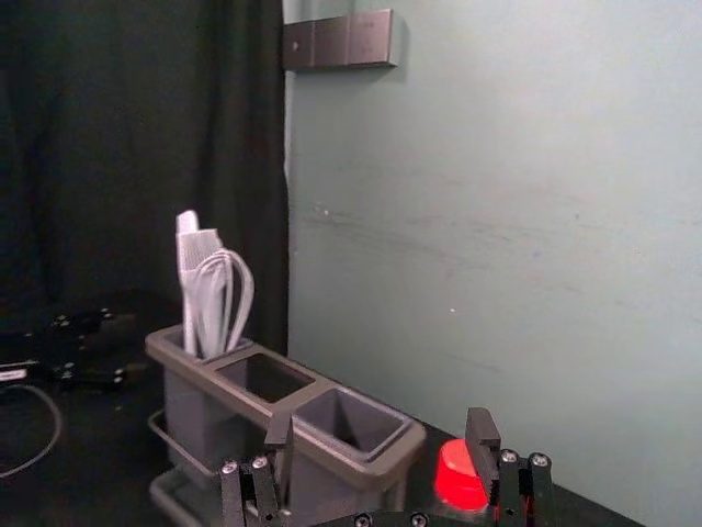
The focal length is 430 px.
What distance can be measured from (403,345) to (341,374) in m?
0.20

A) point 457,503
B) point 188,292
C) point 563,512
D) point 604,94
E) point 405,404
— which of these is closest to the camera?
point 457,503

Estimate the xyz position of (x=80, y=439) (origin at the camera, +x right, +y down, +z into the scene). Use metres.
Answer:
(-0.288, 0.187, 0.458)

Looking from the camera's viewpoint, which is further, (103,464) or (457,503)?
(103,464)

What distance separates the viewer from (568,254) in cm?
67.1

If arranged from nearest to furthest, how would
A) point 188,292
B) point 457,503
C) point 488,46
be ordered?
point 457,503, point 188,292, point 488,46

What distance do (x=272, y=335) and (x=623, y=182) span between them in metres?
0.78

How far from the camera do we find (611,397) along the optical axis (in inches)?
26.38

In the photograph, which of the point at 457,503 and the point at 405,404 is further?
the point at 405,404

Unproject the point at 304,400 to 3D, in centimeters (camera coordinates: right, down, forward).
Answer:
(-3.0, 8.9, 28.4)

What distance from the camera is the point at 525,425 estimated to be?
76.3 cm

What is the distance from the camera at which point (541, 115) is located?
659 millimetres

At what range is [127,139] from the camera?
803 mm

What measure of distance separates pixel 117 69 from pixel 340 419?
2.495 feet

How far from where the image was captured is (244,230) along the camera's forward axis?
97.7 centimetres

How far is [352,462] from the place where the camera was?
0.763ft

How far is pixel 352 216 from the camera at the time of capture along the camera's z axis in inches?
35.86

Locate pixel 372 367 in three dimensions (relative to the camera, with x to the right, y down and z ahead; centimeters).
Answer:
(4.9, 22.5, 95.0)

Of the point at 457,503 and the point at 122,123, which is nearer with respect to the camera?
the point at 457,503

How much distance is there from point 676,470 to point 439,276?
0.46 meters

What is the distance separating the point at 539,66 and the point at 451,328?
46.4 cm

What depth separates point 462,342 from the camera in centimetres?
80.8

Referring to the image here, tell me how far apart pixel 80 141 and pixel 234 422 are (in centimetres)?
65.1
